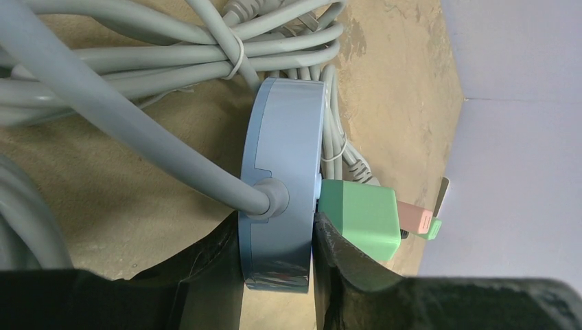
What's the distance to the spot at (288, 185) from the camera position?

Approx. 10.8 centimeters.

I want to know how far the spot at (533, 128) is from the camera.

Approx. 63.6 centimeters.

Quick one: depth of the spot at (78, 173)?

Approx. 12.1 centimeters.

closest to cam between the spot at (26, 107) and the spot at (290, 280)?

The spot at (26, 107).

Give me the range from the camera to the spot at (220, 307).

Approx. 8.5 centimeters.

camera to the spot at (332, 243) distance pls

Approx. 9.8 centimeters.

